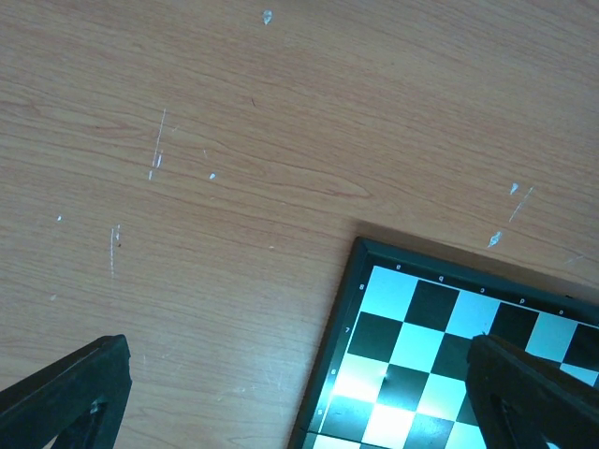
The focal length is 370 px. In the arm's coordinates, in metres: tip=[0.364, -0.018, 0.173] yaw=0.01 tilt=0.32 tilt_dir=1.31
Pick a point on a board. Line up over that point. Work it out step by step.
Board: at (386, 388)
Where the gripper would land: (278, 248)
Gap right in the picture ~ 0.075 m
Gap up in the picture ~ -0.099 m
Picture right, in the arm's axes = (cos(yaw), sin(yaw)) = (cos(0.01), sin(0.01)) = (1.000, 0.010)
Picture up, in the arm's axes = (-sin(yaw), cos(yaw)) = (-0.010, 1.000)
Move = gap right * picture right + gap up * picture up = 0.075 * (1.000, 0.010) + (-0.099) * (-0.010, 1.000) = (0.076, -0.098) m
Goal = tip + move = (0.364, -0.018) + (0.076, -0.098) = (0.440, -0.116) m
Distance to move = sqrt(0.076**2 + (-0.098)**2) = 0.124 m
Lined up before the move (within 0.02 m)? 0.124 >= 0.02, so no
